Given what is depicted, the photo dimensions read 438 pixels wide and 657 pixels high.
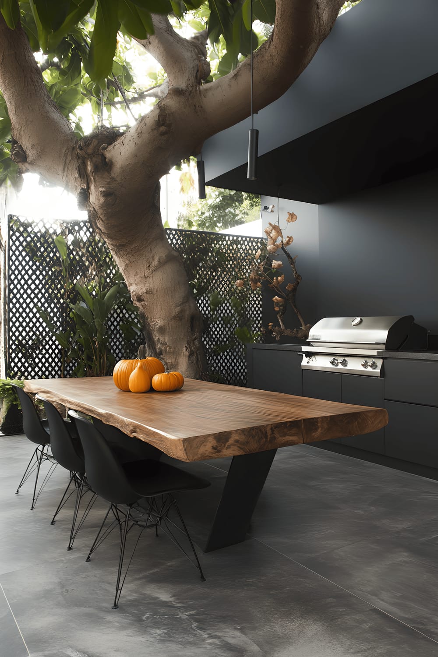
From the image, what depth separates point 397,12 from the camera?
295 centimetres

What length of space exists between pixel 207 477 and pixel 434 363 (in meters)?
1.73

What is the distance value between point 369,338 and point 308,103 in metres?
1.78

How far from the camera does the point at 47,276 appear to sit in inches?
215

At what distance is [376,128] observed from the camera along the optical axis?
3.53 meters

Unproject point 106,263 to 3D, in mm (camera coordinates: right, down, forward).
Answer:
(-1240, -713, 5715)

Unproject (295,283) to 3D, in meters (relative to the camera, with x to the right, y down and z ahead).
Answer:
(0.83, -0.49, 5.66)

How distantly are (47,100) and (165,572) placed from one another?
12.2ft

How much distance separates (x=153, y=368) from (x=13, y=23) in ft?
7.17

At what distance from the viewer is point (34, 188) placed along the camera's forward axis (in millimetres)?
12273

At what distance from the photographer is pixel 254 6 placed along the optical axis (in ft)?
8.06

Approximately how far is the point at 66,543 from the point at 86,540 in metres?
0.10

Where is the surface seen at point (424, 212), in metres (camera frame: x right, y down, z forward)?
(1.80, -1.02, 4.54)

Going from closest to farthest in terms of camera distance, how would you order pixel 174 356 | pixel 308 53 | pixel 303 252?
pixel 308 53
pixel 174 356
pixel 303 252

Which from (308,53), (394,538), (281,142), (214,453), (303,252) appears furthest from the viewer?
(303,252)

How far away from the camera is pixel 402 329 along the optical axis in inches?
158

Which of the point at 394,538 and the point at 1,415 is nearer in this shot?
the point at 394,538

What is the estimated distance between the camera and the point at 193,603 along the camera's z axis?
75.7 inches

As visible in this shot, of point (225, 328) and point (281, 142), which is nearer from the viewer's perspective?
point (281, 142)

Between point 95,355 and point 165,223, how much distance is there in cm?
196

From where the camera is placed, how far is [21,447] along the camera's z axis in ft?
14.9

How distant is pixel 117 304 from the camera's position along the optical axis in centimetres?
567

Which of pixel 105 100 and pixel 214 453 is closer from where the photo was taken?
pixel 214 453
